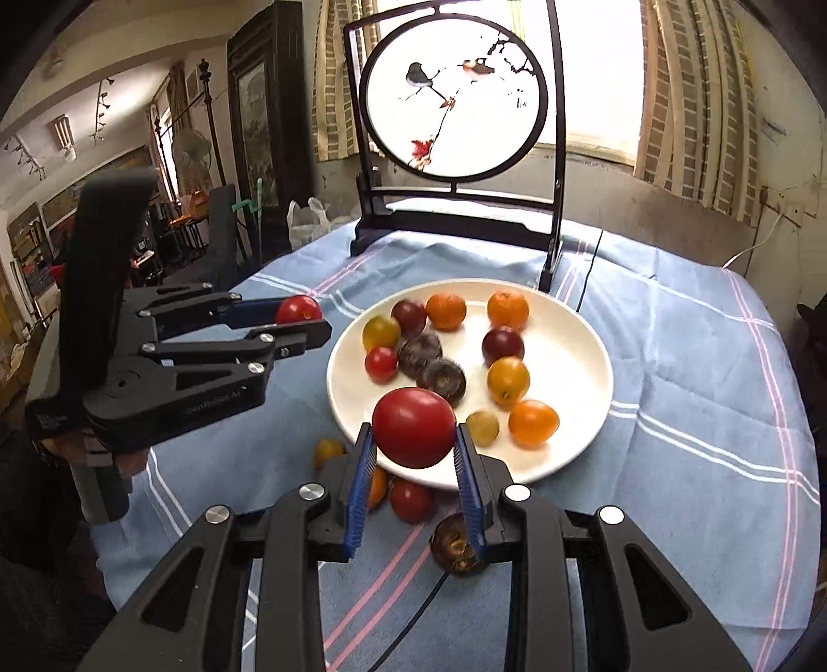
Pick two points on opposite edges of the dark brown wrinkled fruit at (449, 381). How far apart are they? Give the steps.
True span: about 4.0 cm
Edge pixels: (423, 367), (465, 390)
Span in the image = sqrt((465 - 423)^2 + (390 - 367)^2) = 48 px
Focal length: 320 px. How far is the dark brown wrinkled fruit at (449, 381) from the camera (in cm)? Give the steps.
Distance from the camera = focal length * true span / span in the image = 320 * 4.0 / 48 = 26.7 cm
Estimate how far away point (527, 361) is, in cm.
30.2
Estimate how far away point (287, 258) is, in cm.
54.9
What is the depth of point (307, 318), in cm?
18.4
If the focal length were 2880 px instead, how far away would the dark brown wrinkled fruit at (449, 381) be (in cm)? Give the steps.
Distance from the camera = focal length * true span / span in the image = 2880 * 4.0 / 48 = 240.0 cm
